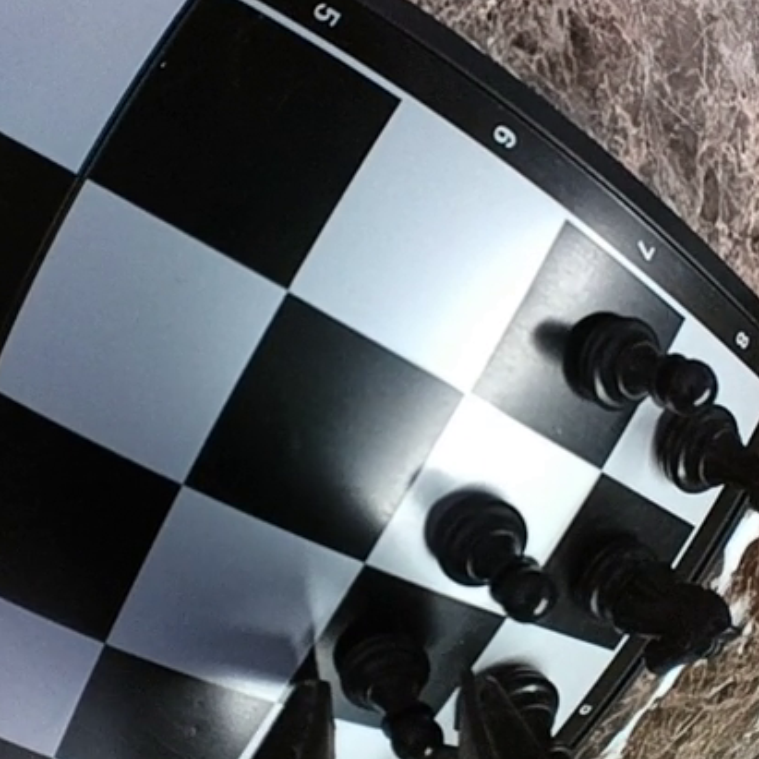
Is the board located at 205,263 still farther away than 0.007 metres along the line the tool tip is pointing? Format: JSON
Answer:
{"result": true}
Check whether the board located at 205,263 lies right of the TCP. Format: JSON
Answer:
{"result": false}
